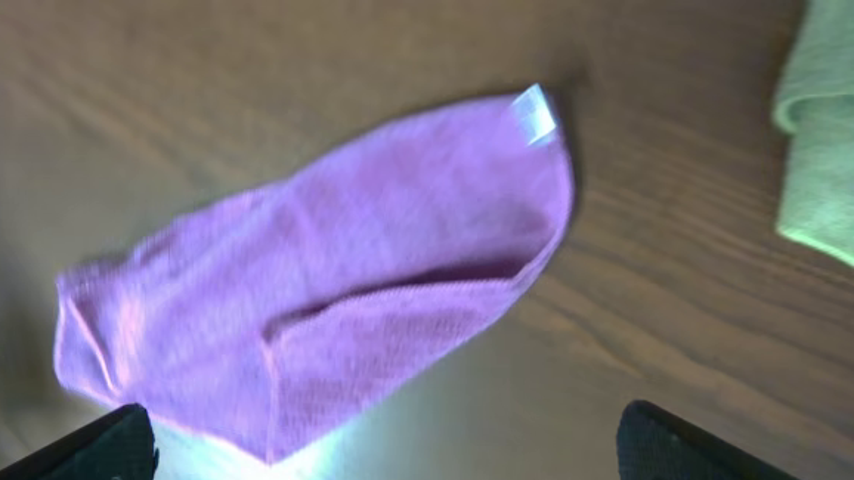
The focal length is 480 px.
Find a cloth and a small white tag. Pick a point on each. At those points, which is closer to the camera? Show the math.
Cloth: at (309, 288), depth ≈ 29.2 cm
Small white tag: at (532, 110), depth ≈ 25.3 cm
Comparison: 25.3 < 29.2
Closer to the camera: small white tag
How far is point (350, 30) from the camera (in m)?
0.267
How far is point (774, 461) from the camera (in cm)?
25.6
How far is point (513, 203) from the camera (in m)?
0.262
